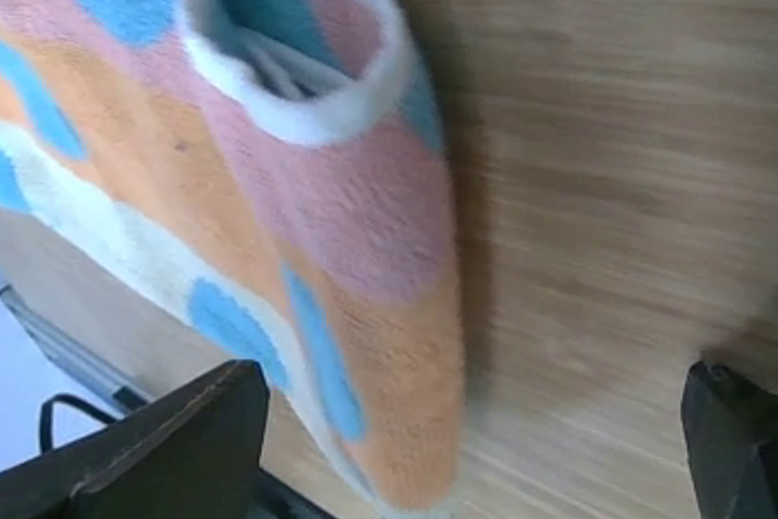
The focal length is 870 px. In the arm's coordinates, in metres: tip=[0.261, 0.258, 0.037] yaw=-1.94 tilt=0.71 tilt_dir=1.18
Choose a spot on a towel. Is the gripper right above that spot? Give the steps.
Towel: pixel (154, 69)
Spot straight below the gripper: (560, 290)
Error right in the picture ≈ -0.091 m
Error up in the picture ≈ 0.016 m
Picture right, in the arm's axes = (cos(yaw), sin(yaw)) = (cos(-1.94), sin(-1.94)) = (-0.361, -0.933)
Picture up, in the arm's axes = (-sin(yaw), cos(yaw)) = (0.933, -0.361)
Move = error right · picture right + error up · picture up = -0.091 · (-0.361, -0.933) + 0.016 · (0.933, -0.361) = (0.048, 0.079) m
Goal = tip + move = (0.261, 0.258) + (0.048, 0.079) = (0.309, 0.337) m
Length of the move = √(0.048² + 0.079²) = 0.092 m
Lined up (within 0.02 m)? 0.092 ≥ 0.02, so no
